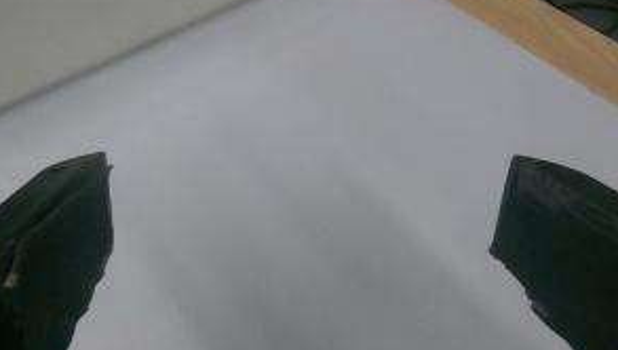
Q: how far is it the surface at (572, 304) to the surface at (169, 51)
[inches] Tell me briefly.
A: Looks like 11.7 inches.
Q: how far is it the surface at (237, 243) to the surface at (142, 83)
[inches] Tell me briefly.
A: Looks like 5.2 inches.
Q: how far is it the surface at (541, 7) to the surface at (41, 218)
[inches] Tell me briefly.
A: Looks like 18.0 inches.
Q: At what distance from the camera does the surface at (541, 7) appear (inches)? Answer in a sentence.
A: Its depth is about 16.6 inches.
